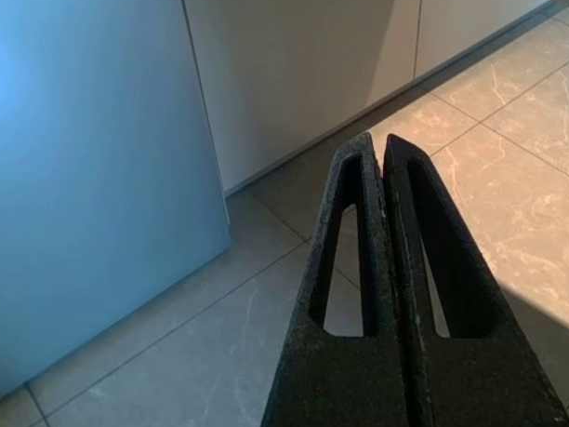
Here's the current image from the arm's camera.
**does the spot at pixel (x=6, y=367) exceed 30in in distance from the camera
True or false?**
True

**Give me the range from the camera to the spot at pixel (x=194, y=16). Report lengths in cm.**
98.8cm

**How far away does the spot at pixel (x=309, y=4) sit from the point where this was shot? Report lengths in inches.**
44.7in

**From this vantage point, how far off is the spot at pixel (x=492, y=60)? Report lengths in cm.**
166.7cm

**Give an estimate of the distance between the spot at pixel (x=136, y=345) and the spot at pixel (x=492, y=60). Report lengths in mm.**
1199mm

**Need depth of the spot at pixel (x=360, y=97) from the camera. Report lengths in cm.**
140.1cm

